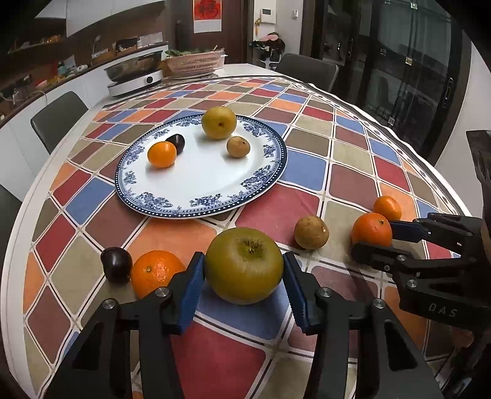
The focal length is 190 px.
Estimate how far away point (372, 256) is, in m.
0.115
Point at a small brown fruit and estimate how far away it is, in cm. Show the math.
Location: (311, 232)
Edges: (307, 216), (315, 249)
Size in the image = √((315 − 307)² + (249 − 216)²) = 34 px
Actual size ≈ 2.6 cm
Distance from the camera = focal length × actual size / size in the image = 190 × 2.6 / 34 = 14.5 cm
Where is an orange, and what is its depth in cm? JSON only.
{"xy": [154, 269], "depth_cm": 10.4}
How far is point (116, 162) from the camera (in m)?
0.233
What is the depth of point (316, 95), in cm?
45.8
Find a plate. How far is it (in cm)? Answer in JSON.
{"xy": [205, 182], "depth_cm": 19.5}
